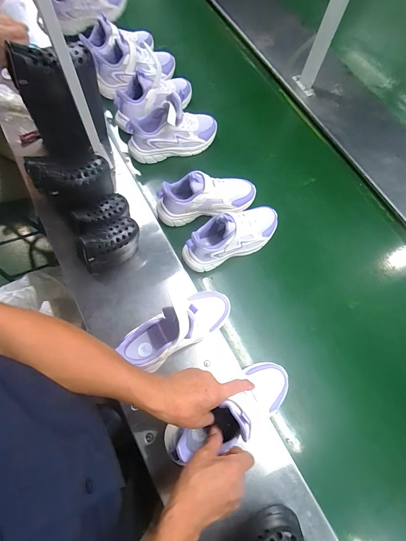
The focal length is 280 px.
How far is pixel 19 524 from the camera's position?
19.8 cm

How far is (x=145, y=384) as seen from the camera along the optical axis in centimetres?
36.1

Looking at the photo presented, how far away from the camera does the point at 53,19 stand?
47.3 cm

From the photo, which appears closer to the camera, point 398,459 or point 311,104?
point 398,459

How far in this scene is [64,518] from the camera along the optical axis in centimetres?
23.8

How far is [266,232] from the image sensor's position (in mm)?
656

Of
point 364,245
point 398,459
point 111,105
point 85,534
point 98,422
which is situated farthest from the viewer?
point 111,105

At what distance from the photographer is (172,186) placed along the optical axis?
0.647 metres

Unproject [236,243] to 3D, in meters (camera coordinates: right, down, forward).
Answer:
(0.075, -0.059, 0.617)

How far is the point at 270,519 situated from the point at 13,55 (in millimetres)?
883

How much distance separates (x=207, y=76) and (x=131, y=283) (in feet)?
2.346

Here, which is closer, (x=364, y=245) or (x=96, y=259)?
(x=96, y=259)

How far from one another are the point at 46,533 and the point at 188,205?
554 mm

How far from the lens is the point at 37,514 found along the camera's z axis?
21.5cm

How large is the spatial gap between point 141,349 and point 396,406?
53.3 cm

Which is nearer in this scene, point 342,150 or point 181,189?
point 181,189

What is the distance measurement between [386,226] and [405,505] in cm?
60.6

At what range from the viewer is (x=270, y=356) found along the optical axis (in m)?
0.612

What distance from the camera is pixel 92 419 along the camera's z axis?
0.340m

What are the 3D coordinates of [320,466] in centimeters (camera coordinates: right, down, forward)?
(23.7, 39.6, 55.0)

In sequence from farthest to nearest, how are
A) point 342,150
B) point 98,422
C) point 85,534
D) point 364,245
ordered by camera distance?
point 342,150
point 364,245
point 98,422
point 85,534

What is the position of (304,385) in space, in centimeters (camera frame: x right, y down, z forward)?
(21.8, 24.7, 58.9)

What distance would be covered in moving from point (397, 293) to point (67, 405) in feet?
2.364
